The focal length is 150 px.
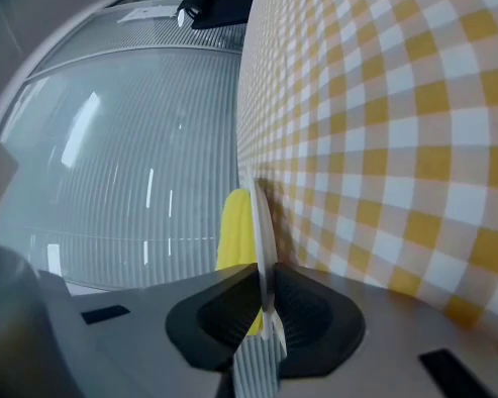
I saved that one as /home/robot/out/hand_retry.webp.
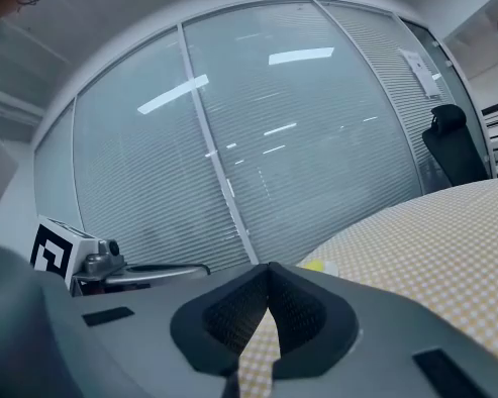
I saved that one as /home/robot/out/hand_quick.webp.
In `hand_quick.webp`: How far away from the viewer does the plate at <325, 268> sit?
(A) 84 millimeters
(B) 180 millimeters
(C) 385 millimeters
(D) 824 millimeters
C
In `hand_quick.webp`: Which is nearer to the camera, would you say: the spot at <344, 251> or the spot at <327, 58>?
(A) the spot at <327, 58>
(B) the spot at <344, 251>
B
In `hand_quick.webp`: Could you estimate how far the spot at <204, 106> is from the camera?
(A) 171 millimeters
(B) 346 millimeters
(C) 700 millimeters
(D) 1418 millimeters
C
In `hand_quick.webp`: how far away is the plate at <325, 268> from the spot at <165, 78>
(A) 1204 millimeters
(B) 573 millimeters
A
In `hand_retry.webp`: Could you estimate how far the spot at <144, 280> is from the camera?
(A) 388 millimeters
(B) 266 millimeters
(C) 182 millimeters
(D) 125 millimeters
A
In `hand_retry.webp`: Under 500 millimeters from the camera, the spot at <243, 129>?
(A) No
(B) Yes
B
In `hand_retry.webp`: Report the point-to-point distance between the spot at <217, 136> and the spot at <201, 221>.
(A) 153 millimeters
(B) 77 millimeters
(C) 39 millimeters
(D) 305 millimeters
D
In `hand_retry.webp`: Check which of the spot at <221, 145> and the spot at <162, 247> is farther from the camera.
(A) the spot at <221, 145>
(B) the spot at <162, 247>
A
